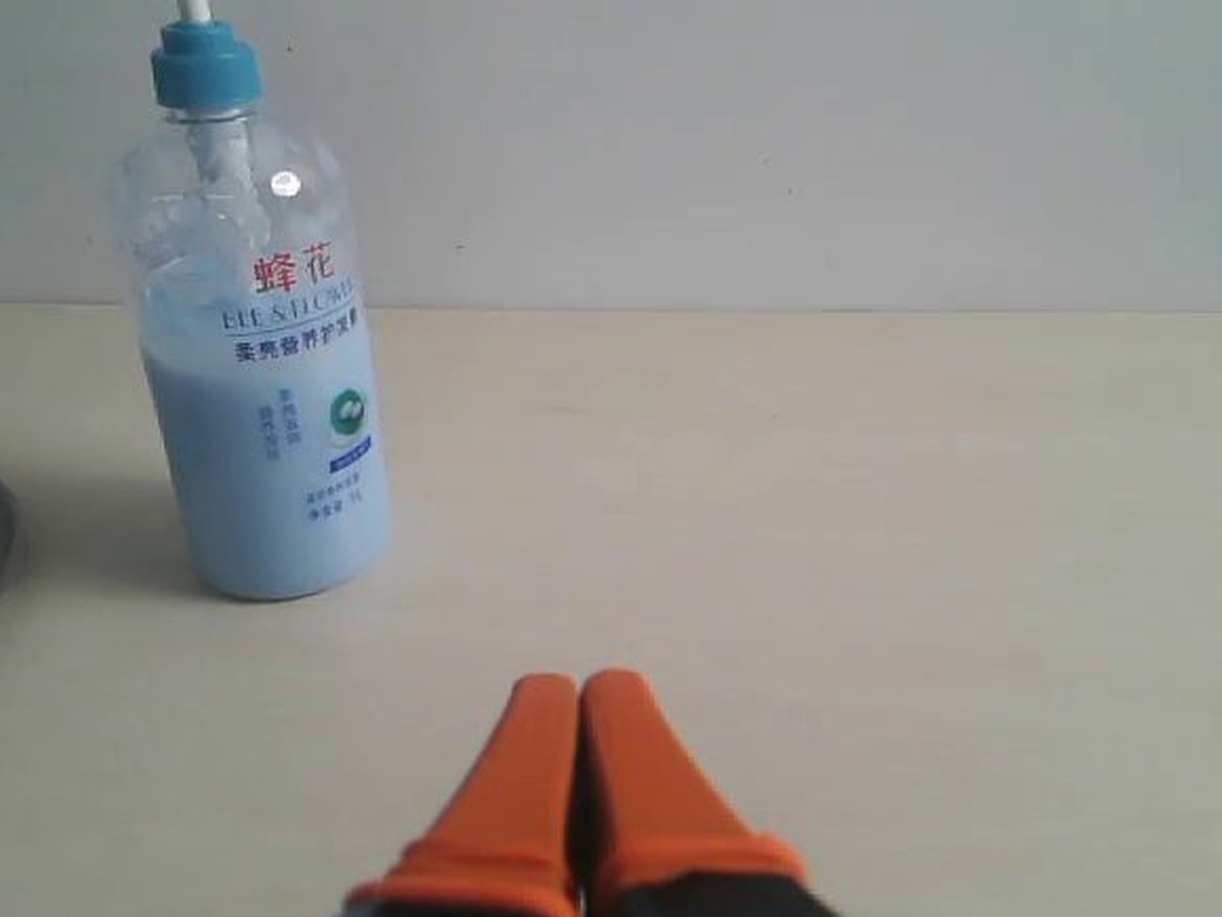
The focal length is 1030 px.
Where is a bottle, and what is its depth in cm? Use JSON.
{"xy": [272, 358], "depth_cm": 37.4}
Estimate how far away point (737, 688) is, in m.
0.381
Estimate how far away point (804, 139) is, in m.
0.618
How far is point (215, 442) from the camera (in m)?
0.390
